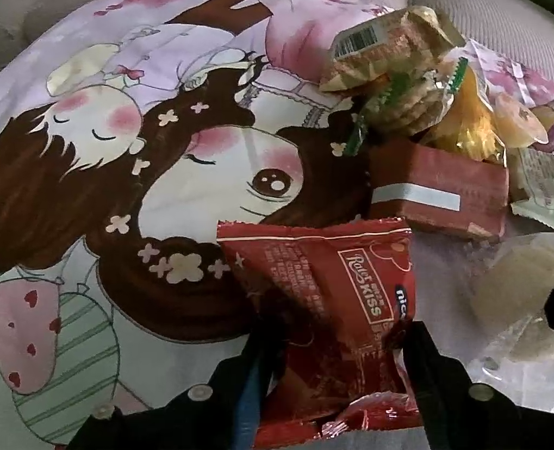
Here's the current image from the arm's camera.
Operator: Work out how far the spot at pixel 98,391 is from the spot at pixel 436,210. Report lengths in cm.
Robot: 17.3 cm.
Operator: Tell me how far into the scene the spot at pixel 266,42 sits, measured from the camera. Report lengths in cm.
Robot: 23.5 cm.
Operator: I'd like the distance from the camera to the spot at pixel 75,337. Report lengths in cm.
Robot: 12.6 cm.
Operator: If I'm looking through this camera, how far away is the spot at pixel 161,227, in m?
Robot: 0.156 m.
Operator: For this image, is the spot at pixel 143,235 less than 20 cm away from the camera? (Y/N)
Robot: Y.
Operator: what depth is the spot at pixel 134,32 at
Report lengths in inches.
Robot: 9.5 in.
